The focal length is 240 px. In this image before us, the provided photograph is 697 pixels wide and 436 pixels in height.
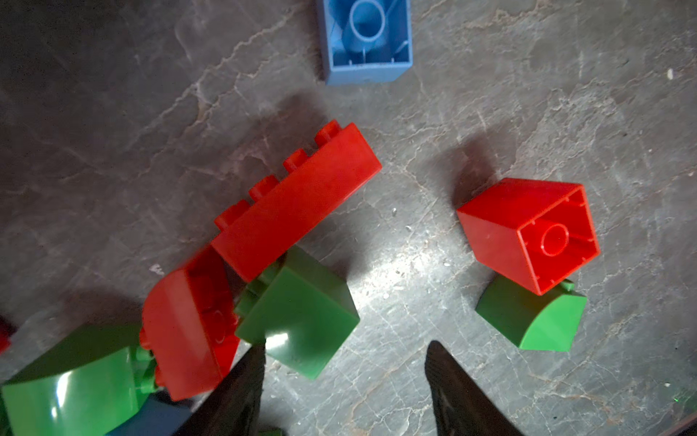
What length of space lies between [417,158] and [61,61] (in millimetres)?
150

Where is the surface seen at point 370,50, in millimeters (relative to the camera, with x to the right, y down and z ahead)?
(10, -64, 101)

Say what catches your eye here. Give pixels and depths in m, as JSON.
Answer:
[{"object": "red cube", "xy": [528, 234], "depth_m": 0.102}, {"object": "rounded green brick", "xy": [531, 320], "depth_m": 0.118}, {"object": "long red brick", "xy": [298, 200], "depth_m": 0.087}, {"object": "desk", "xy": [490, 112], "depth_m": 0.127}, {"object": "blue brick", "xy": [363, 37], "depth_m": 0.089}]

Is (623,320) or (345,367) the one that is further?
(623,320)

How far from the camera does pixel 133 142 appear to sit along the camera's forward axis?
0.101m

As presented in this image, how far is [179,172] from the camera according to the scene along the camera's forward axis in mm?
107

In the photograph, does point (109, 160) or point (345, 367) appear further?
point (345, 367)

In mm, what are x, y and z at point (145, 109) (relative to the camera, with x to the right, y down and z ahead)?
(-82, -41, 100)

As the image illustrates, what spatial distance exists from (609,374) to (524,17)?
23.7 cm

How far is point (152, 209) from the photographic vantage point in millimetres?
108

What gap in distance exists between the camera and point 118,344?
10.0 cm

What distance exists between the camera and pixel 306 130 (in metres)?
0.112

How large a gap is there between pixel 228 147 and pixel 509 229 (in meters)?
0.122

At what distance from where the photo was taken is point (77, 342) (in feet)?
0.331

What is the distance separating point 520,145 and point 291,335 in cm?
14.5

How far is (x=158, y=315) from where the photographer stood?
0.085m

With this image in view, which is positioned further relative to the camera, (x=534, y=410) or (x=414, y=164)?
(x=534, y=410)

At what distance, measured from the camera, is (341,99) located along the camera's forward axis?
11.3 cm
